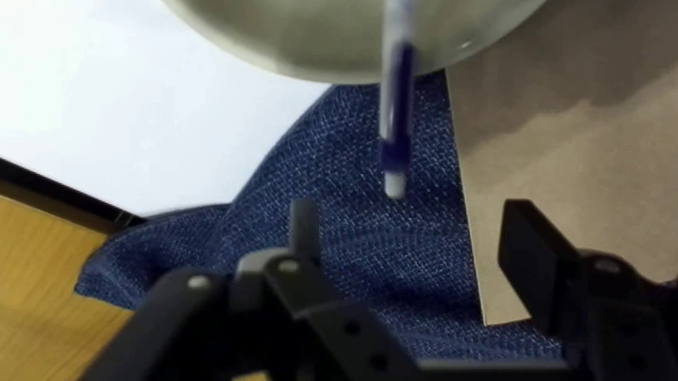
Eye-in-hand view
1. dist the point at [466, 48] to the pen near [400, 27]? Use inches. Digits only.
0.9
2. dist the point at [440, 103] to the point at [253, 114]? Use inches. Digits only.
3.5
3. dist the point at [288, 283] to the point at [393, 28]? Use inches. Digits only.
3.9
4. dist the point at [24, 247] to the point at [18, 34]? Use inches. Digits only.
6.2
5. How much larger is the depth of the point at [393, 28] than that of the point at [288, 283]? Use inches. Digits only.
2.5
6. What depth would a depth sensor at the camera report for the point at [253, 114]? Use inches. Digits only.
10.9
7. Please report the distance between the lens and the pen near [400, 27]. Use inches. Digits only.
7.2
8. Range to the point at [466, 48]? Use inches. Digits only.
7.0
